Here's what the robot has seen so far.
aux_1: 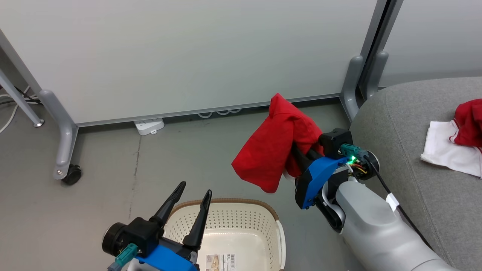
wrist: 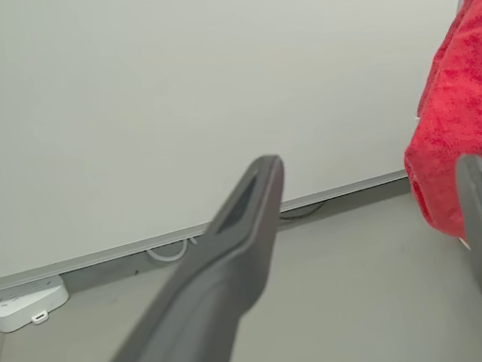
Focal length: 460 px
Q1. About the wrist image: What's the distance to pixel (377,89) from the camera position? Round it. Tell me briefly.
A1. About 73 cm.

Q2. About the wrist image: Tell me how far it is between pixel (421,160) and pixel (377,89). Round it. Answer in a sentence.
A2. My estimate is 60 cm.

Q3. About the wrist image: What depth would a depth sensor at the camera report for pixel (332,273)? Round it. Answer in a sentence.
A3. Its depth is about 77 cm.

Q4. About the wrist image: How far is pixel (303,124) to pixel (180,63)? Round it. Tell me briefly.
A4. ~21 cm

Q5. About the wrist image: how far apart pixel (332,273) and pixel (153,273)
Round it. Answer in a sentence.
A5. My estimate is 28 cm.

